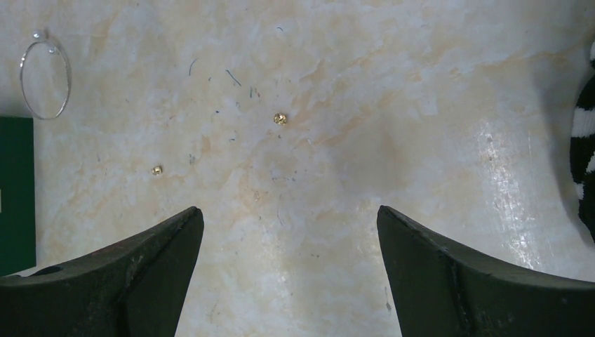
Q1. Would the gripper have to move left or right to meet the gold stud located at 279,119? Return JSON.
A1. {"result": "left"}

Q2. How far ahead of your fingertips is the gold stud located at 279,119, counting only the way the gripper faces, in millimetres? Return JSON.
A2. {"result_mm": 142}

